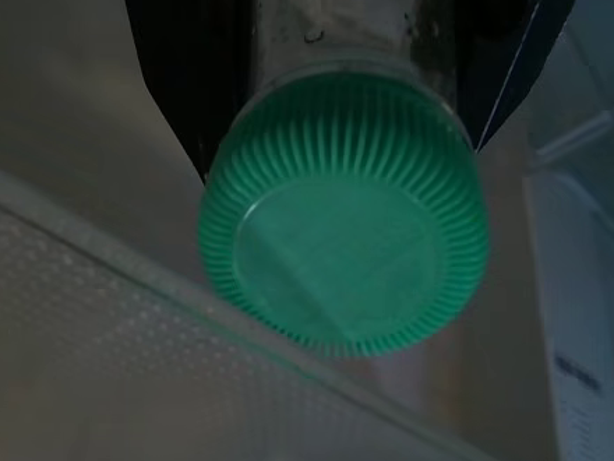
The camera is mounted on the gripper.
If you measured straight from point (236, 155) to the green-capped bottle at (343, 225) with a ruler, what would you get? Answer in cm. Leave out the unit.
1.4
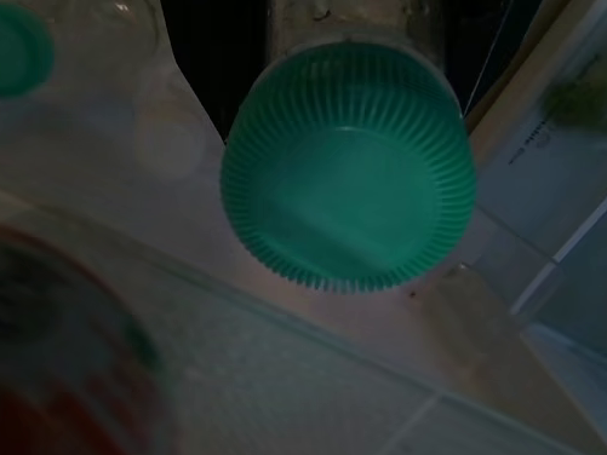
If you measured straight from the green cap at (344, 176) to point (396, 12) with a ruler, what would you get? Answer in cm. Leave out the unit.
2.8
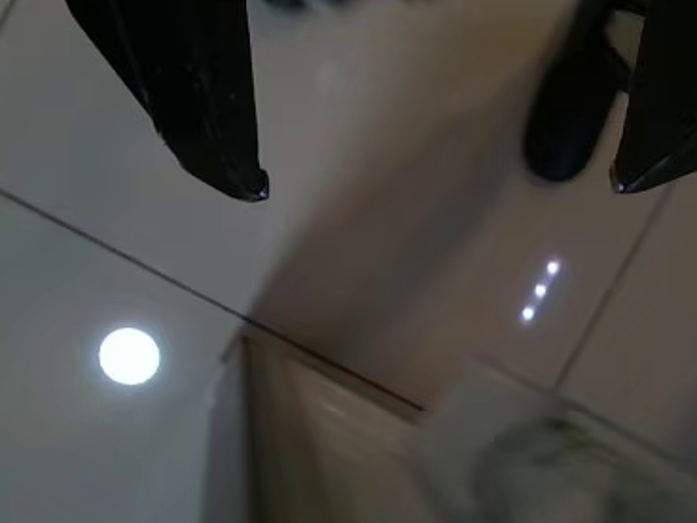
If you measured straight from point (224, 357) to point (93, 298) with a ruler, what would you get? Answer in cm. Leave out the unit.
11.7
